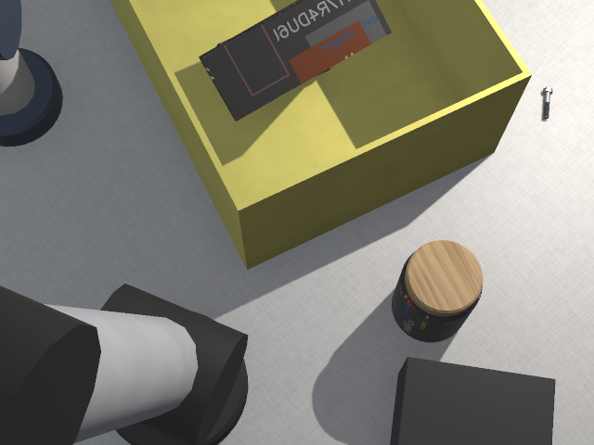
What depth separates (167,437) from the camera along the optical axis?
0.863 meters

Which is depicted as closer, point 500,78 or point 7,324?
point 7,324

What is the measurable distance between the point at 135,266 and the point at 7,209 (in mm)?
154

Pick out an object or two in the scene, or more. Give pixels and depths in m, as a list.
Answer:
- box (290, 50): 0.864 m

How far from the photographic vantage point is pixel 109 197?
98.5 centimetres

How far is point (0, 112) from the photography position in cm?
97.5

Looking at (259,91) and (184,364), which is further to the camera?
(259,91)

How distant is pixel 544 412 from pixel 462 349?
12.4 centimetres

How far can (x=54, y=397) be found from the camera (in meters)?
0.370

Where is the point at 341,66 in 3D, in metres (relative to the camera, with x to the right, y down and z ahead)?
(0.050, -0.177, 1.040)

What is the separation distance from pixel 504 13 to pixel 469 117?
260mm

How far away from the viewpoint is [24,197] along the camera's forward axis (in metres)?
0.985

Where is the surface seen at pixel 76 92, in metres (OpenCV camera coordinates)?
(-0.247, -0.146, 1.030)

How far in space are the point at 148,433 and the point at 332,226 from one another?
0.924ft

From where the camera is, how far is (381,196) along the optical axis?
95.3 centimetres

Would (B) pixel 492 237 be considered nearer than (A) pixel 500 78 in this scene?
No

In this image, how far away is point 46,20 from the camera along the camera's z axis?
1.063m

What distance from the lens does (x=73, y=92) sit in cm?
103.0
